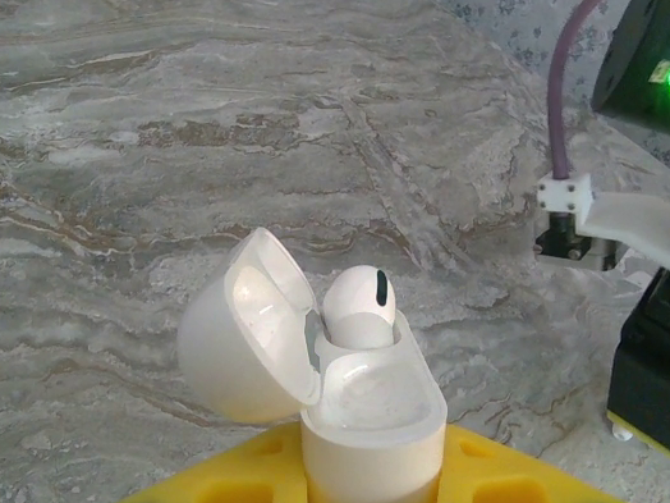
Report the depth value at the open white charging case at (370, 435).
around 0.065 m
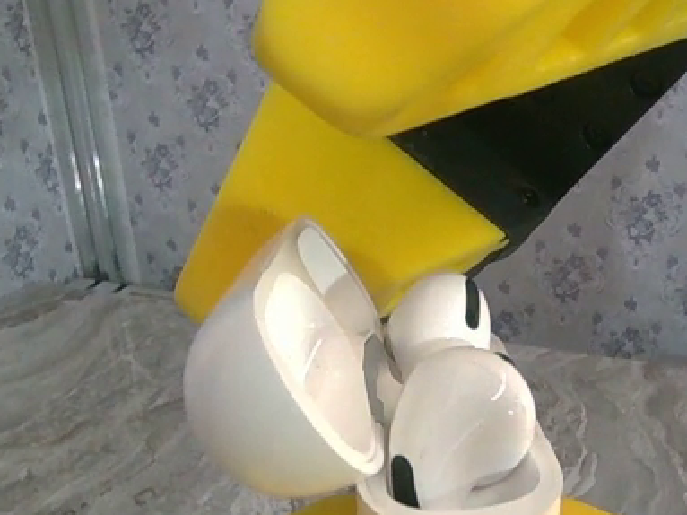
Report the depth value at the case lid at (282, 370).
around 0.061 m
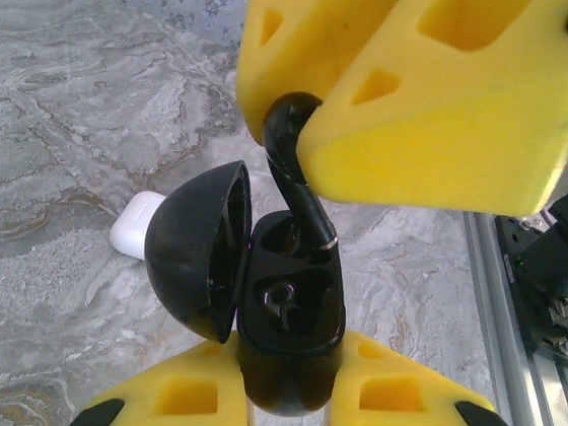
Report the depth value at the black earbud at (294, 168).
around 0.064 m
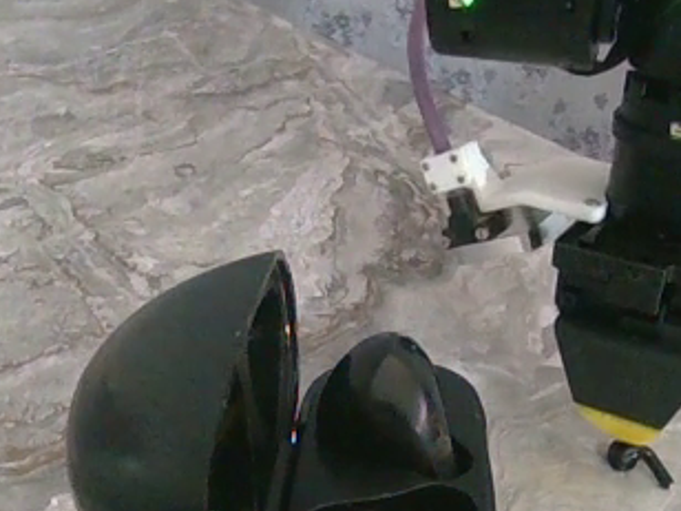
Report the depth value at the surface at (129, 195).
around 0.464 m
